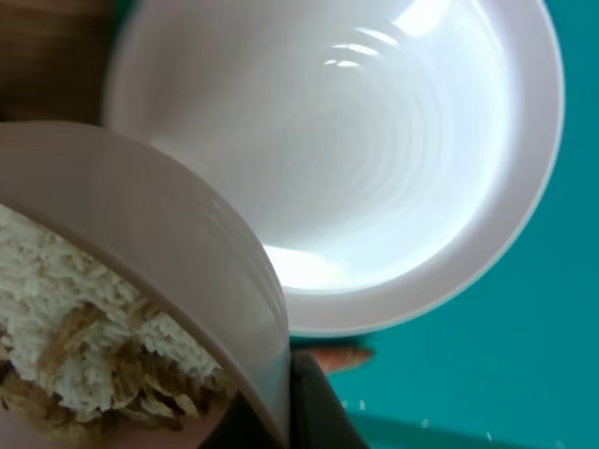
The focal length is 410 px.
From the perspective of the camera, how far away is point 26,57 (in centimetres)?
16.5

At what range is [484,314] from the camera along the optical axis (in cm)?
23.3

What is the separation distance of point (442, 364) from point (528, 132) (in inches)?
5.82

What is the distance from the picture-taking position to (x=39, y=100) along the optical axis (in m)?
0.173

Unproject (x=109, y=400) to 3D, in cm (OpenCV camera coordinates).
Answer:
(-5.0, 4.6, 10.3)

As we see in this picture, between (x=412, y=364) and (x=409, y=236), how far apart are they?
9.5 centimetres

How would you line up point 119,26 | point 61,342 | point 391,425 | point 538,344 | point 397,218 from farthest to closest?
point 391,425, point 538,344, point 397,218, point 119,26, point 61,342

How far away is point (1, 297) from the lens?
9.6 centimetres

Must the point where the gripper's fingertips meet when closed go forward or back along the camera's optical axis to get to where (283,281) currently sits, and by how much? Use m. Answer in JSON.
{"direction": "forward", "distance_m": 0.118}

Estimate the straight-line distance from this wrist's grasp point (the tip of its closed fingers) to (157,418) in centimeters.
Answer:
4.1

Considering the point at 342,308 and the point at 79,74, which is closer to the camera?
the point at 79,74

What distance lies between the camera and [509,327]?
0.238m

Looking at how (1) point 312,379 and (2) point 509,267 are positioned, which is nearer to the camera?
(1) point 312,379

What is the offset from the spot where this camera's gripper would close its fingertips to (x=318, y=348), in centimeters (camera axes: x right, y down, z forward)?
(1.5, 3.7, 13.8)

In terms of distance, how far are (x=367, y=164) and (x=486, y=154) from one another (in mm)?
52

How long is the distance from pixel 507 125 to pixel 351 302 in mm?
109

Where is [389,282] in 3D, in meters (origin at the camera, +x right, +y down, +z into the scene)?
(0.046, 0.030, 0.208)

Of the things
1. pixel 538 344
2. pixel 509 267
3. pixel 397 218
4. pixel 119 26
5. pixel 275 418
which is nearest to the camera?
pixel 275 418

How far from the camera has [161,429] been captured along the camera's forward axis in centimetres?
10.9

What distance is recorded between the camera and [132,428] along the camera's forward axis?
0.110m

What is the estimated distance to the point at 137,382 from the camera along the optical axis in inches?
4.03

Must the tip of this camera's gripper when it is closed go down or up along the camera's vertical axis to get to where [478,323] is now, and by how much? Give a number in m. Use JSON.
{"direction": "down", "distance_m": 0.023}

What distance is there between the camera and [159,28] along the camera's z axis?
0.159m

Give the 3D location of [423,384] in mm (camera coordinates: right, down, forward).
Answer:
(79, 102, 258)

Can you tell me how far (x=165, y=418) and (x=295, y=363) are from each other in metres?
0.047

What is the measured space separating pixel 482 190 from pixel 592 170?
5.6 cm

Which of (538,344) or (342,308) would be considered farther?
(538,344)
